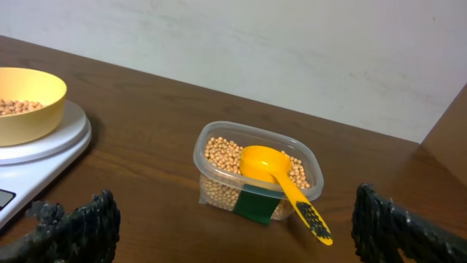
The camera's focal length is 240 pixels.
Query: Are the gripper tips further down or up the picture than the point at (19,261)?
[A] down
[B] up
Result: B
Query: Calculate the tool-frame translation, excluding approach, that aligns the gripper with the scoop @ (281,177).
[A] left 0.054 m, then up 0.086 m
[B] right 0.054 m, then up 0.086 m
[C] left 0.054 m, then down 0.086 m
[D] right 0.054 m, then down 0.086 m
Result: D
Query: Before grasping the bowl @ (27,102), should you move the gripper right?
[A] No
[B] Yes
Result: A
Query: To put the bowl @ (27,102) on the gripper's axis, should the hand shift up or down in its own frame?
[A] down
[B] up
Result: A
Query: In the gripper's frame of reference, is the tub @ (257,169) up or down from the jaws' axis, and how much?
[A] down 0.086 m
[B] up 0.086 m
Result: A
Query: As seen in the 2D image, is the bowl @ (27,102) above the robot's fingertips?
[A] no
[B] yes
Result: B
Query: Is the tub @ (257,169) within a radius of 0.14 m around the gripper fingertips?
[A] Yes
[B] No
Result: B
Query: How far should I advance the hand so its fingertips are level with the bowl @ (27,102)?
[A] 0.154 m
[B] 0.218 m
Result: B
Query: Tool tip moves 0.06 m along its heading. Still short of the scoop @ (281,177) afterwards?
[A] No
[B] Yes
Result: B
